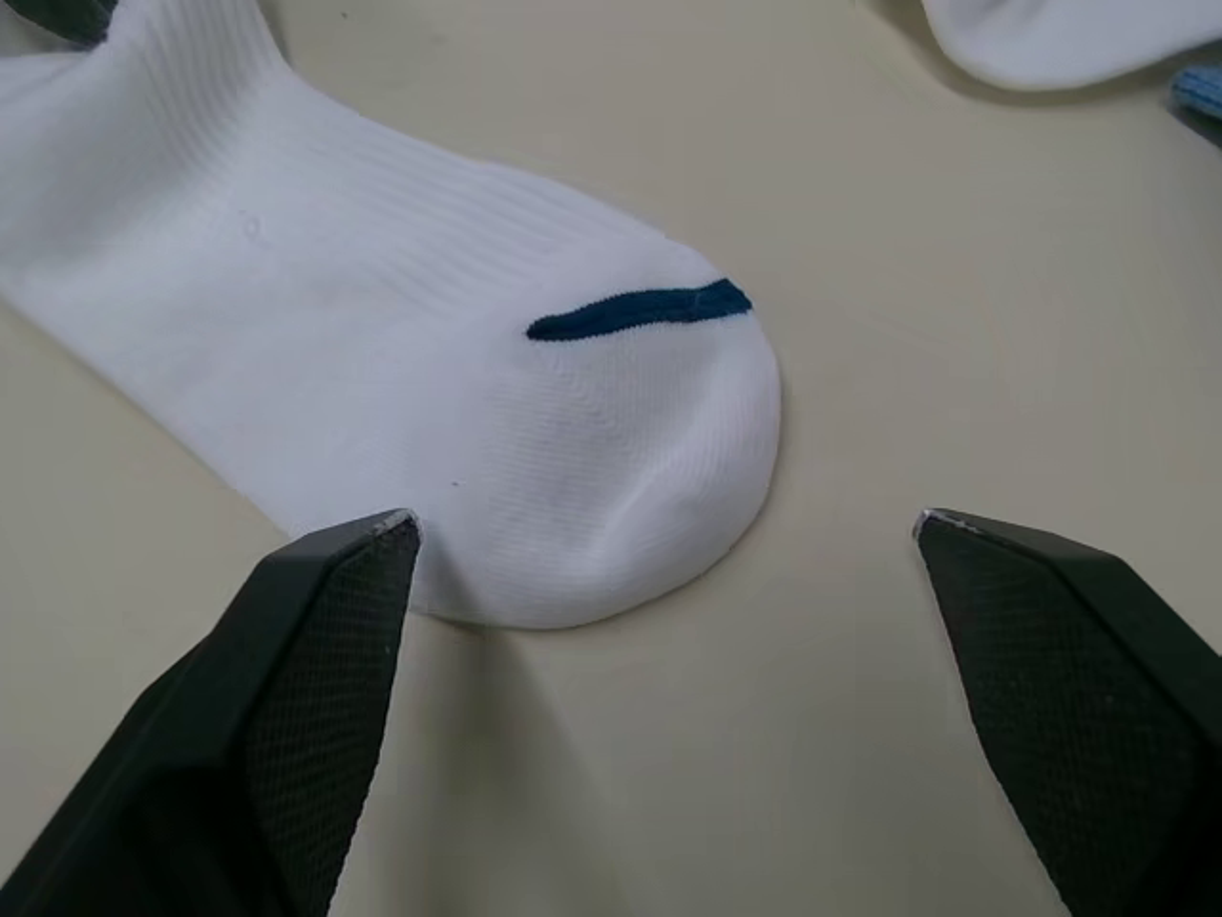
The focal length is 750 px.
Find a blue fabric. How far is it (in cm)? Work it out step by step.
Pixel: (676, 306)
Edge pixels: (530, 327), (744, 295)
Apparent size = sqrt((744 - 530)^2 + (327 - 295)^2) = 216 px
Actual size: about 4.0 cm
Depth = focal length * actual size / apparent size = 750 * 4.0 / 216 = 13.9 cm
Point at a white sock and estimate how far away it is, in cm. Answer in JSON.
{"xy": [312, 287], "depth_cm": 14.6}
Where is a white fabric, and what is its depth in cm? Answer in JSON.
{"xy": [1016, 42], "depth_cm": 17.6}
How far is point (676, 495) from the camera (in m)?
0.121
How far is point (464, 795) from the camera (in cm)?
10.6
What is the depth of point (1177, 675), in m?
0.060
